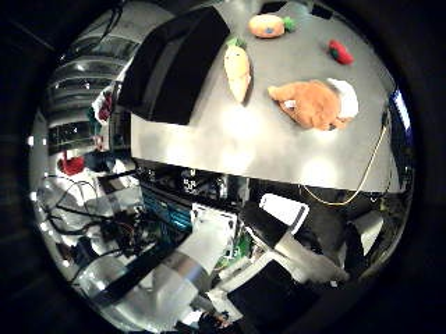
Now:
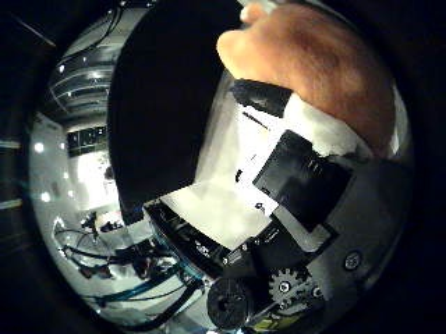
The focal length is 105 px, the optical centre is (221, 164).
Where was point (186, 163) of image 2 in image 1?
[188, 105]
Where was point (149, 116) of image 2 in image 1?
[182, 72]
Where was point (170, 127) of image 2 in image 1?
[187, 81]
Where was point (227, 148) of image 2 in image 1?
[212, 96]
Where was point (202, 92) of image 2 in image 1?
[202, 71]
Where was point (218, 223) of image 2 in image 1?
[204, 147]
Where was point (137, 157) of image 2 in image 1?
[172, 87]
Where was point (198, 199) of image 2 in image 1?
[191, 135]
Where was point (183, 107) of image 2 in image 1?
[194, 74]
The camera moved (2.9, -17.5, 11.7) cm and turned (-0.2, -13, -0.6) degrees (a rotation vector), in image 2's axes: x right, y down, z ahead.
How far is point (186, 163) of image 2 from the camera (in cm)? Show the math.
Same point in image 1: (188, 105)
Lens distortion: too large to triangulate
Depth: about 17.2 cm
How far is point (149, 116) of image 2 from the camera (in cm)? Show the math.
Same point in image 1: (182, 72)
Lens distortion: too large to triangulate
Depth: about 8.9 cm
